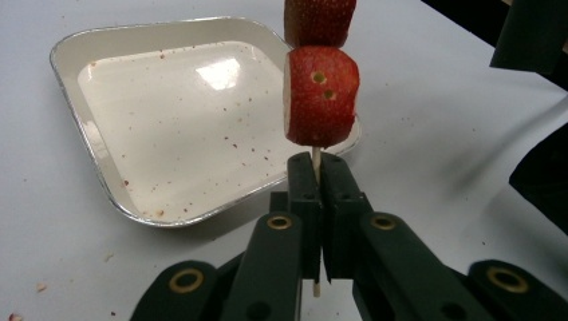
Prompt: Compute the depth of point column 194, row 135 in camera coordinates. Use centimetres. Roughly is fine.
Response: Approximately 17 cm.

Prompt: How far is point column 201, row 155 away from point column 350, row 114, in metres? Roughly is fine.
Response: Approximately 0.10 m.

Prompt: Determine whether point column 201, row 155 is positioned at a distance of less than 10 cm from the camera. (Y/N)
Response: N.

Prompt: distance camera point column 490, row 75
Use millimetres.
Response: Approximately 332 mm.

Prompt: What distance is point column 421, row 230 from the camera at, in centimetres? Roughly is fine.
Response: Approximately 17 cm.

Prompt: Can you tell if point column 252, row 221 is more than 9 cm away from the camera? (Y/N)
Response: Y.

